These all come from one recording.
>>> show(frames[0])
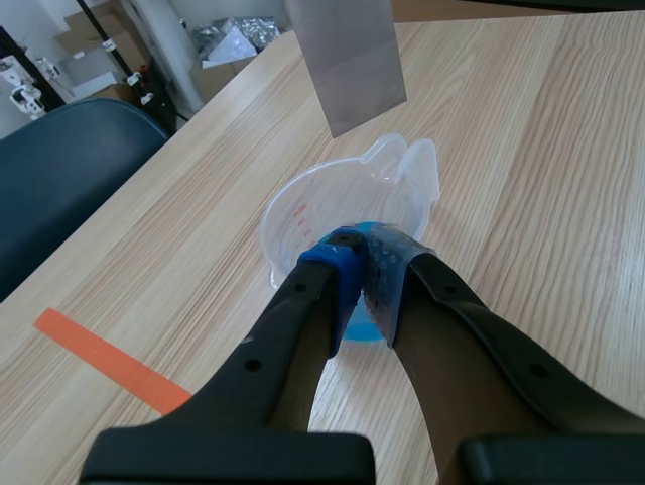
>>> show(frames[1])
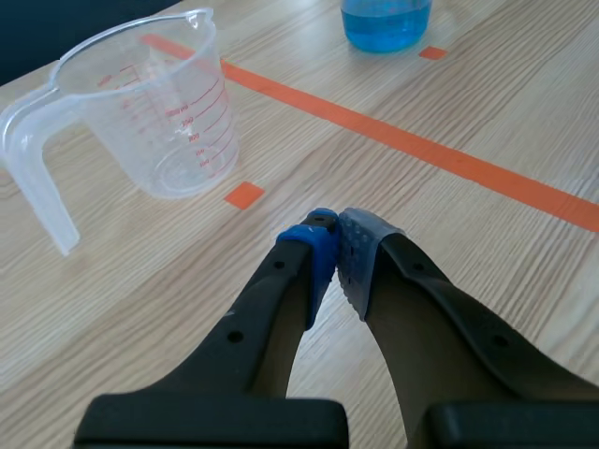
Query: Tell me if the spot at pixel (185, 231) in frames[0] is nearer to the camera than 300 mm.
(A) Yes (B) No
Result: (B)
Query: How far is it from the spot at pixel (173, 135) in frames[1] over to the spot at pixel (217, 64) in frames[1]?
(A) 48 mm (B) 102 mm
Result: (A)
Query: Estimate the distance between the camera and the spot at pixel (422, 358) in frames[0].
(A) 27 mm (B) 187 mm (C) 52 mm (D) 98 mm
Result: (D)
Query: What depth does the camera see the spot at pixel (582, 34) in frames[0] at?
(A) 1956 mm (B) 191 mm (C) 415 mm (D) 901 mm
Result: (C)
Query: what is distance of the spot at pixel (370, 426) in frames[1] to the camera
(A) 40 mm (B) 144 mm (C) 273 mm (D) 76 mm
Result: (B)
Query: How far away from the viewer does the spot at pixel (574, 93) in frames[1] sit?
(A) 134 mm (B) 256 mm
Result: (B)
